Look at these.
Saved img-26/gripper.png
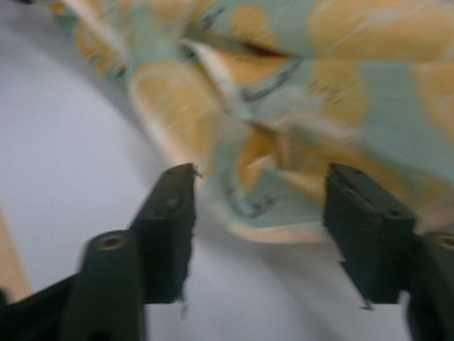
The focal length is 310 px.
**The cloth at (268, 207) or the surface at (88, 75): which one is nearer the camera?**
the cloth at (268, 207)

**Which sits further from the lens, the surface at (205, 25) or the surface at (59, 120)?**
the surface at (59, 120)

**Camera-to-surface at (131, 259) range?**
roughly 6.2 cm

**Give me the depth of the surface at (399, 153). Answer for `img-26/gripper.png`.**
roughly 8.5 cm

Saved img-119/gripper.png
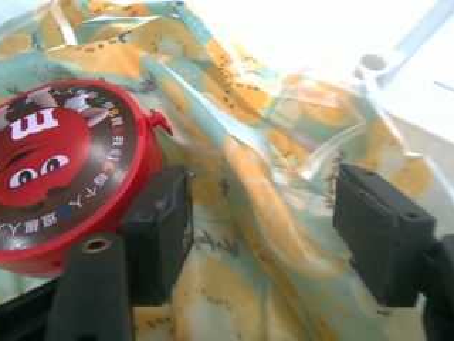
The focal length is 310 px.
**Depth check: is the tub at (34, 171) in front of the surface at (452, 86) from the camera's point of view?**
yes

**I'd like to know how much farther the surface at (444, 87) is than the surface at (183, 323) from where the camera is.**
roughly 6.9 cm

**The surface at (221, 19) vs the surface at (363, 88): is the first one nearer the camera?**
no

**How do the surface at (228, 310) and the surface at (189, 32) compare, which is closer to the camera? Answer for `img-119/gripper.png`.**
the surface at (228, 310)

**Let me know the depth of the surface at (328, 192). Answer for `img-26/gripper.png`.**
roughly 9.2 cm

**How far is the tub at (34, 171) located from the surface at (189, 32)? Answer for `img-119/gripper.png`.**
roughly 11.5 cm

